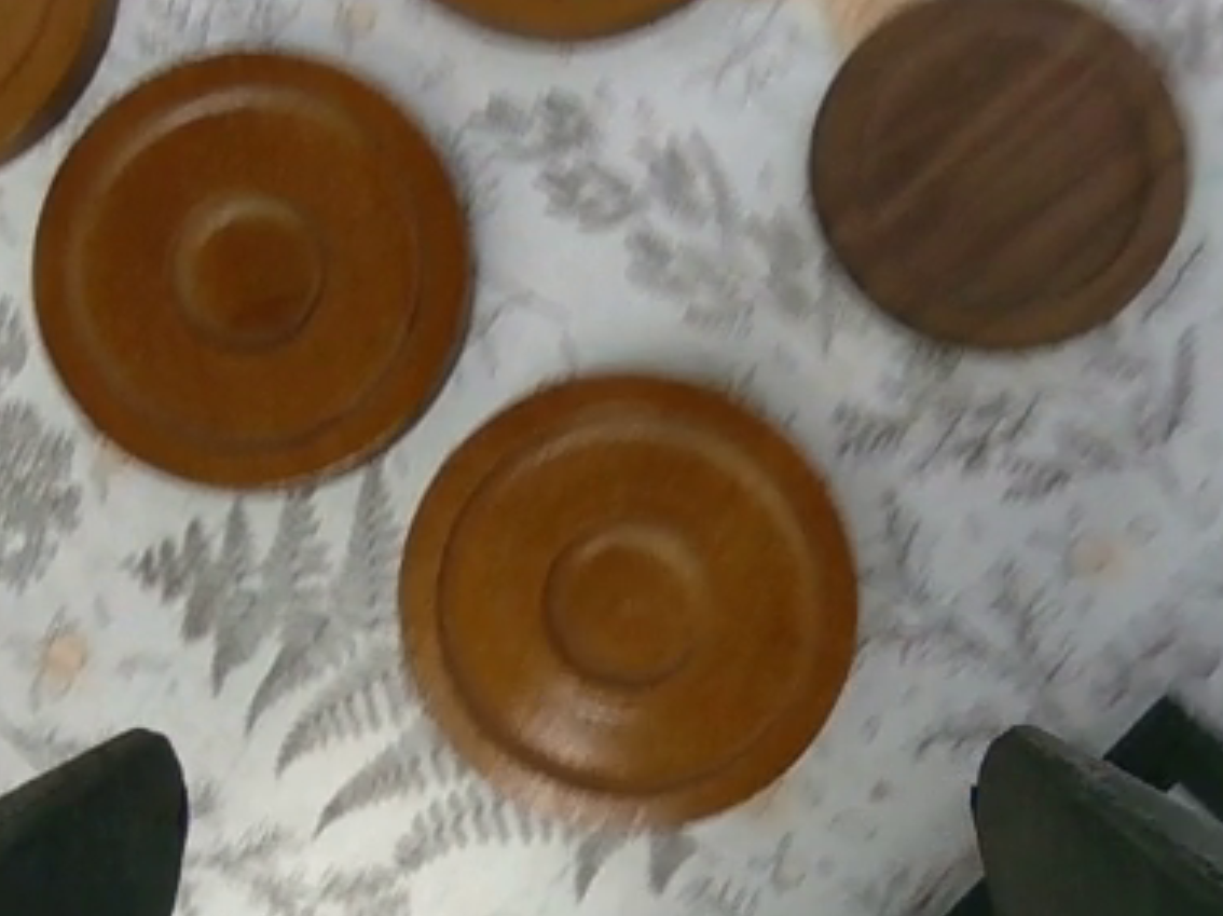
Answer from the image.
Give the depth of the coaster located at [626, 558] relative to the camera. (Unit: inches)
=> 13.3 inches
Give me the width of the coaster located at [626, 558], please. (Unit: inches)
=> 4.2 inches
